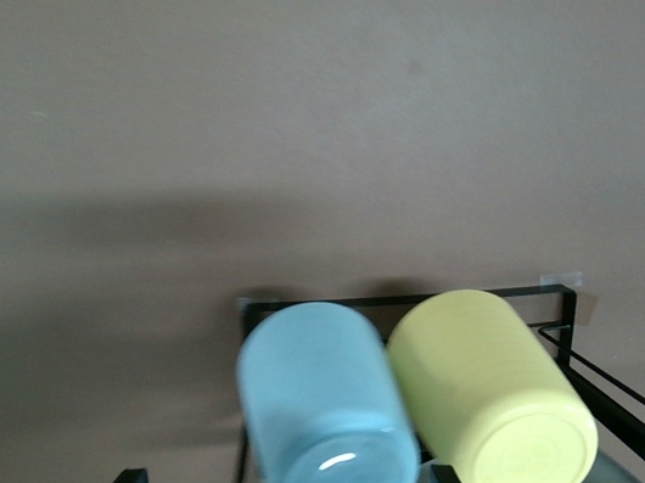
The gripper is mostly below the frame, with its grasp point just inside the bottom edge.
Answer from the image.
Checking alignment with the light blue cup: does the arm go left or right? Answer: Right
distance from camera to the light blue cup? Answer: About 17.5 cm
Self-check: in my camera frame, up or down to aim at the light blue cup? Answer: Up
